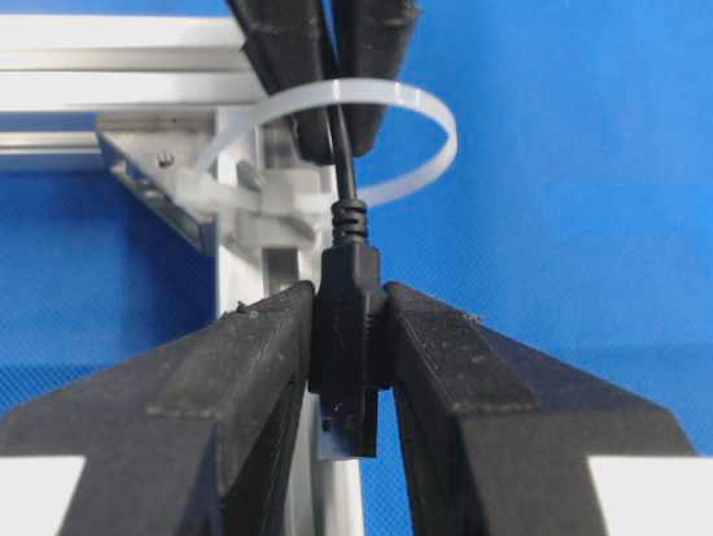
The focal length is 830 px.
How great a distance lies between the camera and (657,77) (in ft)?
0.886

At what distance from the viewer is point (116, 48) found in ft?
0.698

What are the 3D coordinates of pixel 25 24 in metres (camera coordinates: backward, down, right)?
(-0.211, -0.063, -0.086)

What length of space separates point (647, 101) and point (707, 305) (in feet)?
0.233

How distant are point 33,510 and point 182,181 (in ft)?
0.413

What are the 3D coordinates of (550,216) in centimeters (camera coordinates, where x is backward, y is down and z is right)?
(-24.0, -1.5, 5.6)

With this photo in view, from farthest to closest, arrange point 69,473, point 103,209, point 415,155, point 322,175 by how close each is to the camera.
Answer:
1. point 415,155
2. point 103,209
3. point 322,175
4. point 69,473

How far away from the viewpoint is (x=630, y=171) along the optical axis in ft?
0.825

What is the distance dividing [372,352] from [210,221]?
2.47 inches

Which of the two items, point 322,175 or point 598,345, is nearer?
point 322,175

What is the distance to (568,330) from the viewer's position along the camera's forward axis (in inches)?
8.83

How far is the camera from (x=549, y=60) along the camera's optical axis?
0.877 ft

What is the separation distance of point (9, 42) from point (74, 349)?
3.17 inches

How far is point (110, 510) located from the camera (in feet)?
0.211

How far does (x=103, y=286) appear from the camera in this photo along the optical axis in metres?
0.213

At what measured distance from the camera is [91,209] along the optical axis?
0.222 metres

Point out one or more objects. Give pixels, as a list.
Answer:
- wire [344, 214]

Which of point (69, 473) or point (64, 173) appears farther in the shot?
point (64, 173)
